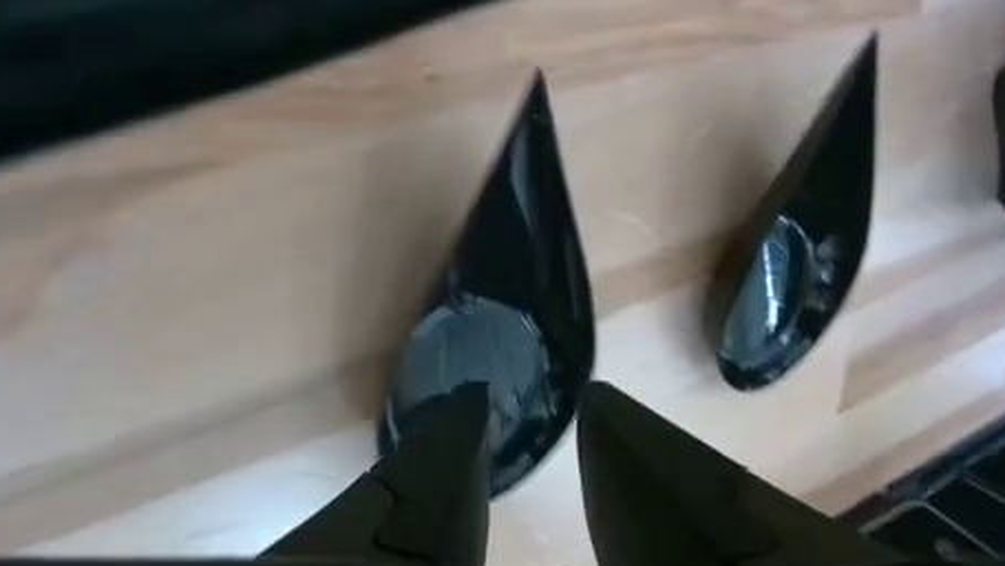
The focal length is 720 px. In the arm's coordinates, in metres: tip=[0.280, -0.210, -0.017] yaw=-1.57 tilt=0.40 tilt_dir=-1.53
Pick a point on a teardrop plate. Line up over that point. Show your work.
Teardrop plate: pixel (502, 321)
Going straight down, the gripper lands at: (459, 342)
Error right in the image ~ 0.009 m
Error up in the image ~ 0.004 m
Image right, in the arm's axes = (cos(yaw), sin(yaw)) = (cos(-1.57), sin(-1.57)) = (0.001, -1.000)
Image up, in the arm's axes = (-sin(yaw), cos(yaw)) = (1.000, 0.001)
Move = error right * image right + error up * image up = 0.009 * (0.001, -1.000) + 0.004 * (1.000, 0.001) = (0.004, -0.009) m
New position = tip + move = (0.280, -0.210) + (0.004, -0.009) = (0.284, -0.219) m
Length of the move = sqrt(0.004**2 + (-0.009)**2) = 0.010 m
Lined up before the move (within 0.02 m)? 0.010 < 0.02, so yes
